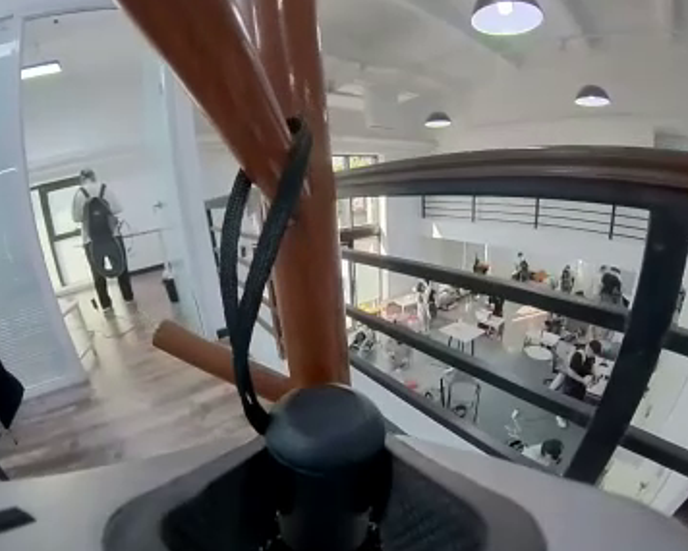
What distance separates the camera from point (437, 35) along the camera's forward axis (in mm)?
3828

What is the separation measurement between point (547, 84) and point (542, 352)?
15.335 ft

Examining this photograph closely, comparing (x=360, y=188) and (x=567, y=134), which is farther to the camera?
(x=567, y=134)

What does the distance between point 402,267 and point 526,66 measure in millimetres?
5913

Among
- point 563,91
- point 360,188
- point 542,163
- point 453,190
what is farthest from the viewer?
point 563,91

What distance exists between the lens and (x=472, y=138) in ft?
18.476

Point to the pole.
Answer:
(286, 93)

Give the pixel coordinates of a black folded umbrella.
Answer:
[325, 528]

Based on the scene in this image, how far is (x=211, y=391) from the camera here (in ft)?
4.856

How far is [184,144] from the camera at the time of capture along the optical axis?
1.681m

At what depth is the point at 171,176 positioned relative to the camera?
1.778m

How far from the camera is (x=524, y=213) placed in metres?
5.190

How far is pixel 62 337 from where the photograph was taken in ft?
4.683

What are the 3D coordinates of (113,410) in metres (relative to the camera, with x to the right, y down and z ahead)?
(-1.321, 0.765, 1.293)

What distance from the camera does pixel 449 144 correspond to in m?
6.091

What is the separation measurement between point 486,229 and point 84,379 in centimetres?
677.7

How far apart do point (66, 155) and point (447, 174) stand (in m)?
4.909

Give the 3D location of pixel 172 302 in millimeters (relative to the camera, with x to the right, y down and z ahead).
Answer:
(-1878, 283, 2906)

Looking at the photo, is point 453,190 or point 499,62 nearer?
point 453,190
